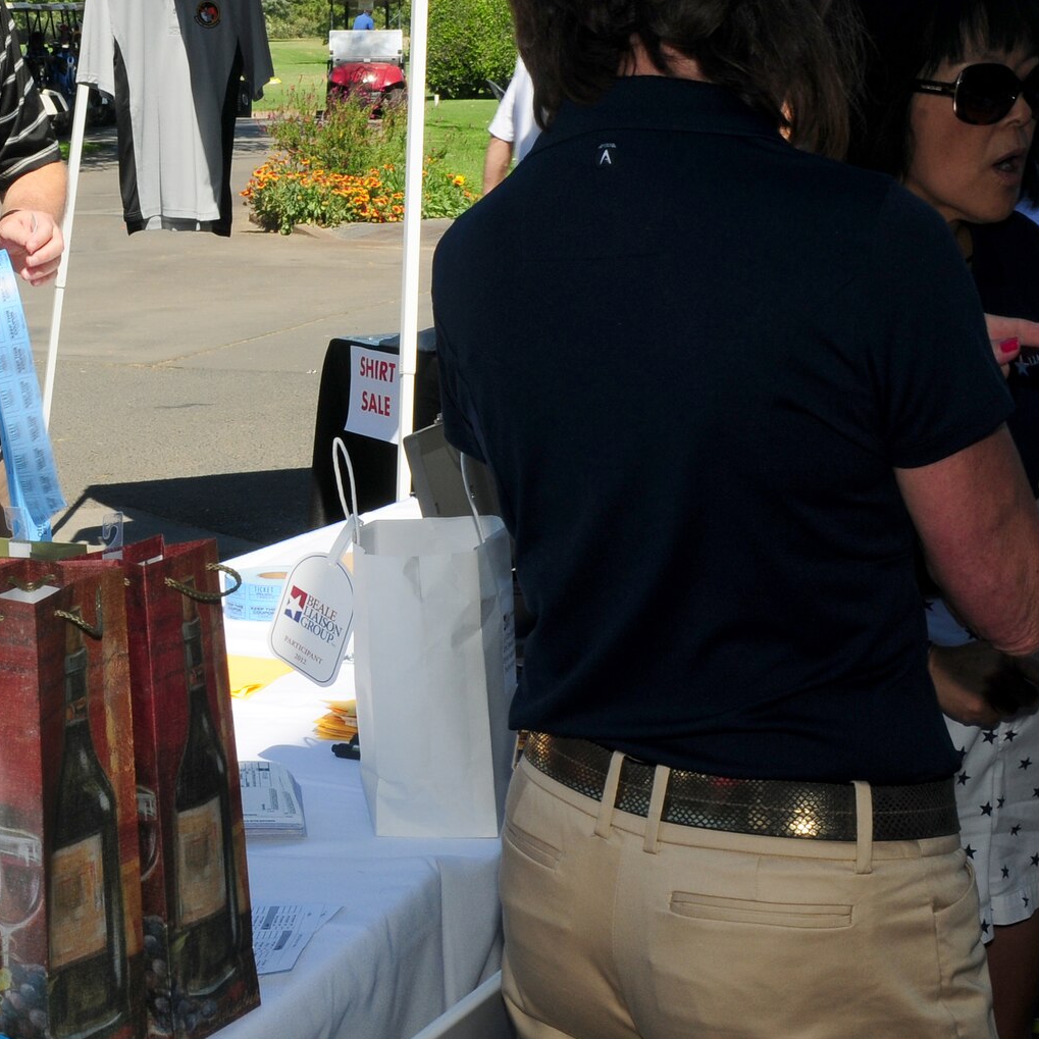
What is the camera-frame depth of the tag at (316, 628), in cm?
225.2
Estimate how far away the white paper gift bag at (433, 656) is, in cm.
196.2
